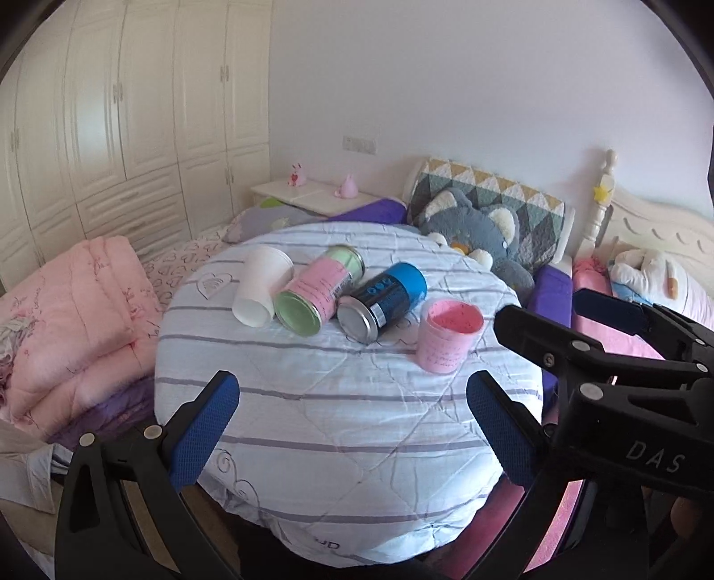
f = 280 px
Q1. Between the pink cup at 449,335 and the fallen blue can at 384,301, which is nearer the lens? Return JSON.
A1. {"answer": "pink cup"}

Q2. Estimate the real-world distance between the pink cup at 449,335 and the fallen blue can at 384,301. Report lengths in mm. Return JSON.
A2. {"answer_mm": 88}

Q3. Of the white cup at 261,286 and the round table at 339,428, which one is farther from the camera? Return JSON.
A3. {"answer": "white cup"}

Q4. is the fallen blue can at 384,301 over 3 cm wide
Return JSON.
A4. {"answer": true}

